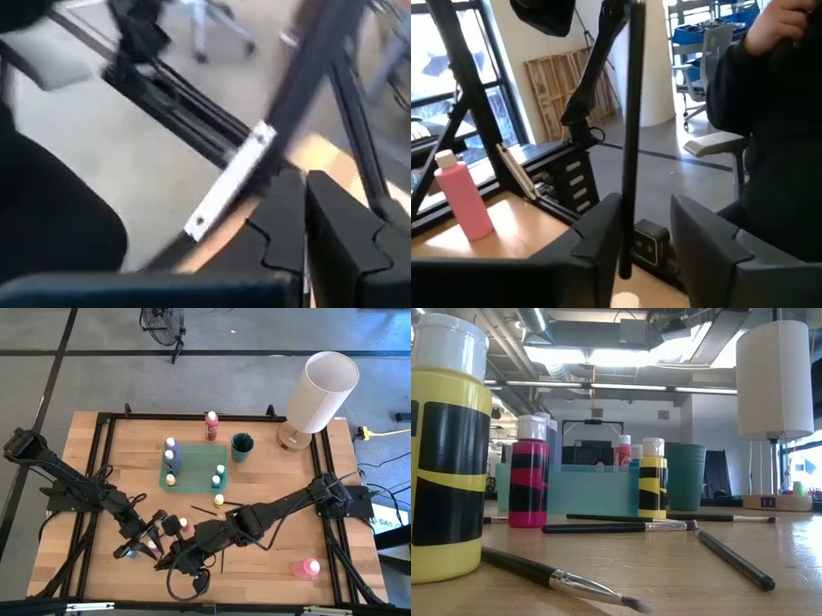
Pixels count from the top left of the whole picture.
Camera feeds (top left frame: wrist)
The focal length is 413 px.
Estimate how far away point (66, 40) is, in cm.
203.2
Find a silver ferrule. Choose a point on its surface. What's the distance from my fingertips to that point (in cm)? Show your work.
Where the fingertips would meet: at (306, 188), depth ≈ 10.9 cm
Silver ferrule: at (231, 179), depth ≈ 47.2 cm
Ahead = object depth - fingertip depth = 47.2 - 10.9 = 36.3 cm
Right of the fingertips ≈ -5.1 cm
Down from the fingertips ≈ 5.1 cm
Straight-line distance = √(ahead² + right² + down²) = √(36.3² + (-5.1)² + 5.1²) = 37.0 cm
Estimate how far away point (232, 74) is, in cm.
223.0
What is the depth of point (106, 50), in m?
2.077
